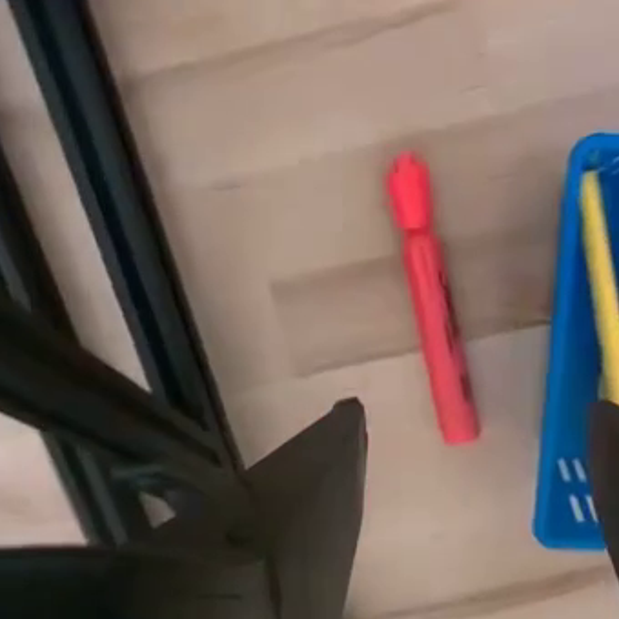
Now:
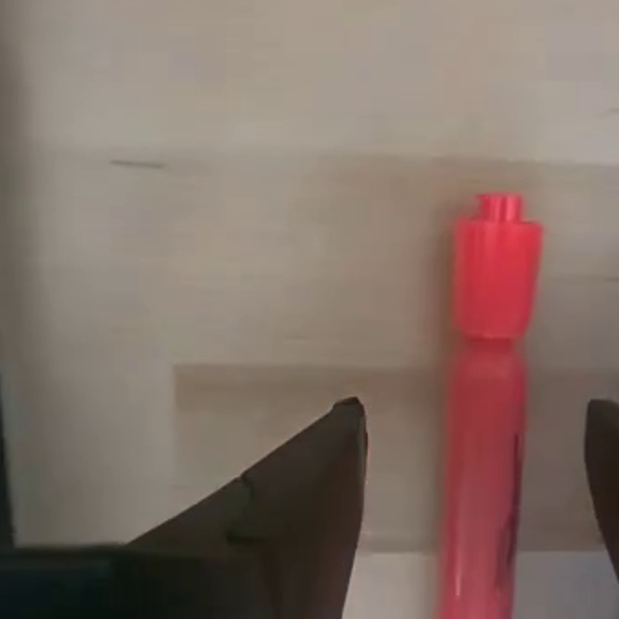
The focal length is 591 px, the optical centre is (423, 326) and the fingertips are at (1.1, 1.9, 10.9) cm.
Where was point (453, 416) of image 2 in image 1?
[409, 272]
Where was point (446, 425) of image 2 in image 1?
[409, 278]
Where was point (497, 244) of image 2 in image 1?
[404, 181]
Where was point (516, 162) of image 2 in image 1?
[411, 134]
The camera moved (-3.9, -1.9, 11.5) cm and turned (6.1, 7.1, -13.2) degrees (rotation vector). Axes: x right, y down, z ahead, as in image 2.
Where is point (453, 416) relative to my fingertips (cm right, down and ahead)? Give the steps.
Match in image 1: (409, 272)
Lens distortion: small
With the camera's turn undone = (409, 272) rotated by (-6.1, -7.1, 13.2) degrees = (342, 324)
Disparity in x = 342 − 453 = -111 px
Pixels from centre = 342 − 423 = -81 px
Depth = (focal length × move right − pixels from centre × move ahead) / disparity = (591 × (-3.9) − (-81) × 11.5) / (-111) = (-2304.9 − (-931.5)) / (-111) = -1373.4 / (-111) = 12.4 cm
Right of the camera = (x − centre x) × depth / focal length = (453 − 423) × 12.4 / 591 = 0.6 cm
Down from the camera = (y − centre y) × depth / focal length = (416 − 326) × 12.4 / 591 = 1.9 cm
From the fingertips = (right, down, depth) − fingertips = (0.6, 1.9, 12.4) − (1.1, 1.9, 10.9) = (-0.5, 0.0, 1.5) cm
Between the fingers? maybe
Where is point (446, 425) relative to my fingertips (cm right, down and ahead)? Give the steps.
Match in image 1: (409, 278)
Lens distortion: small
With the camera's turn undone = (409, 278) rotated by (-6.1, -7.1, 13.2) degrees = (340, 330)
Disparity in x = 340 − 446 = -106 px
Pixels from centre = 340 − 423 = -83 px
Depth = (focal length × move right − pixels from centre × move ahead) / disparity = (591 × (-3.9) − (-83) × 11.5) / (-106) = (-2304.9 − (-954.5)) / (-106) = -1350.4 / (-106) = 12.7 cm
Right of the camera = (x − centre x) × depth / focal length = (446 − 423) × 12.7 / 591 = 0.5 cm
Down from the camera = (y − centre y) × depth / focal length = (425 − 326) × 12.7 / 591 = 2.1 cm
From the fingertips = (right, down, depth) − fingertips = (0.5, 2.1, 12.7) − (1.1, 1.9, 10.9) = (-0.6, 0.2, 1.8) cm
Between the fingers? no
